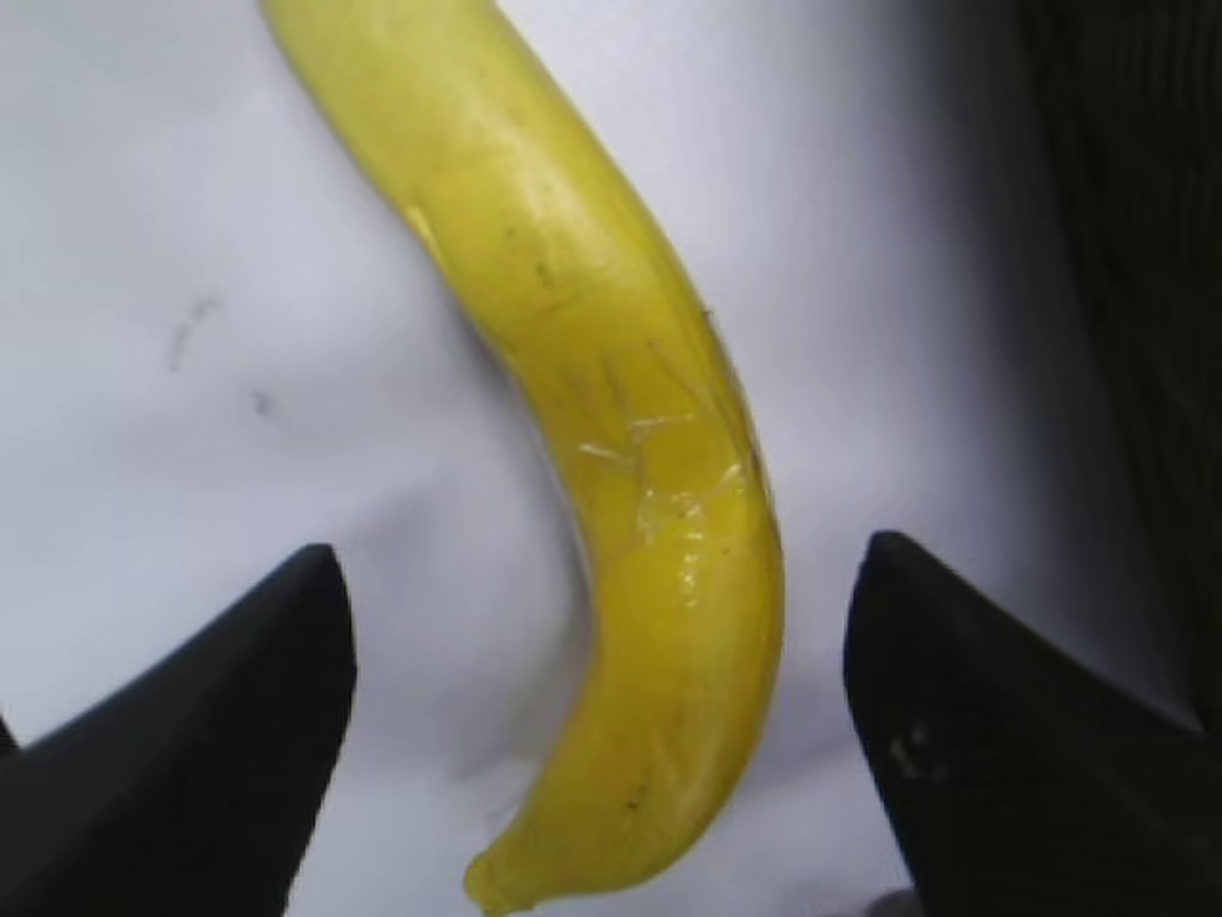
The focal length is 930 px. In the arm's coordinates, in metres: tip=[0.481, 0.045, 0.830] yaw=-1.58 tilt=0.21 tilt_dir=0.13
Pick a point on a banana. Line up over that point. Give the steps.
Banana: at (613, 438)
Where the gripper would land: (606, 596)
Gap right in the picture: about 0.001 m
Gap up in the picture: about 0.022 m
Picture right, in the arm's axes = (cos(yaw), sin(yaw)) = (cos(-1.58), sin(-1.58)) = (-0.009, -1.000)
Picture up, in the arm's axes = (-sin(yaw), cos(yaw)) = (1.000, -0.009)
Move = gap right * picture right + gap up * picture up = 0.001 * (-0.009, -1.000) + 0.022 * (1.000, -0.009) = (0.022, -0.001) m
Goal = tip + move = (0.481, 0.045) + (0.022, -0.001) = (0.503, 0.044) m
Distance to move = sqrt(0.022^2 + (-0.001)^2) = 0.022 m
Lined up before the move (within 0.02 m)? 0.022 >= 0.02, so no
